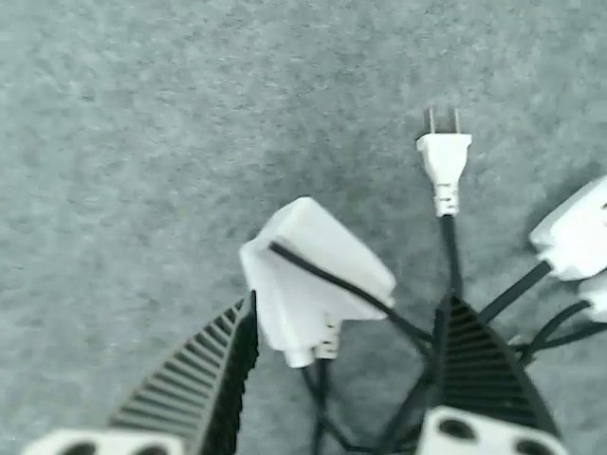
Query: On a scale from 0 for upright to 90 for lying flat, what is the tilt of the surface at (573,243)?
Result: Roughly 83°
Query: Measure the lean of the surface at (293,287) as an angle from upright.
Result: Roughly 75°
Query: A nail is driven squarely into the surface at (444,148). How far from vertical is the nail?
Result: Roughly 7°
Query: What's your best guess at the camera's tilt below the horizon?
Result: Roughly 79°
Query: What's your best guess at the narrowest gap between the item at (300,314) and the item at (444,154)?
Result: Roughly 4.6 cm
